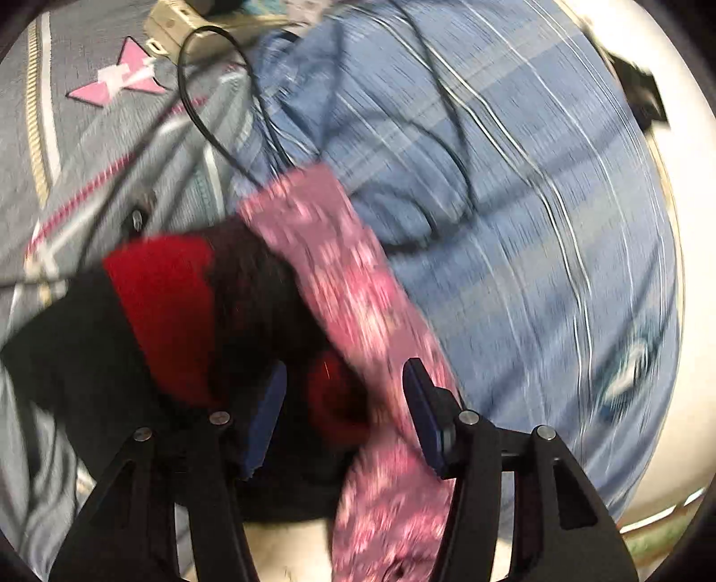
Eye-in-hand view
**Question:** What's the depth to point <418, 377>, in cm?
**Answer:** Roughly 9.5 centimetres.

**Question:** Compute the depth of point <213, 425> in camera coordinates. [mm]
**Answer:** Estimated at 66 millimetres.

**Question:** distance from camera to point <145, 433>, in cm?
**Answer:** Close to 5.6 centimetres.

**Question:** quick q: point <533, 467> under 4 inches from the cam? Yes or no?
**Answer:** Yes.

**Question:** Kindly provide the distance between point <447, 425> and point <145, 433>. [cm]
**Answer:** ~9.0 centimetres

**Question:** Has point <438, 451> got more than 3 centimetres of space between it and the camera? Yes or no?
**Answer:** Yes.

